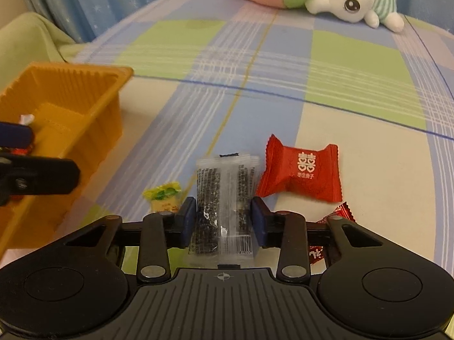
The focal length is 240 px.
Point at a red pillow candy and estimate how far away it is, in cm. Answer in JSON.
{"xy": [300, 171], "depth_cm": 16.3}
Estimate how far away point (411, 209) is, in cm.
14.9
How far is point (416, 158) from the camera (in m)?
0.176
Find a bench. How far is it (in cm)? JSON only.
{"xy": [368, 195], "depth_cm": 16.6}
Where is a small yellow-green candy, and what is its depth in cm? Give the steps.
Location: (163, 197)
Edge pixels: (149, 204), (183, 193)
Size in pixels = √((183 − 149)² + (204 − 193)²) = 36 px
Real size ≈ 2.8 cm
Depth = focal length × real size ÷ size in pixels = 240 × 2.8 ÷ 36 = 18.7 cm
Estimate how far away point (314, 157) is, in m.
0.166
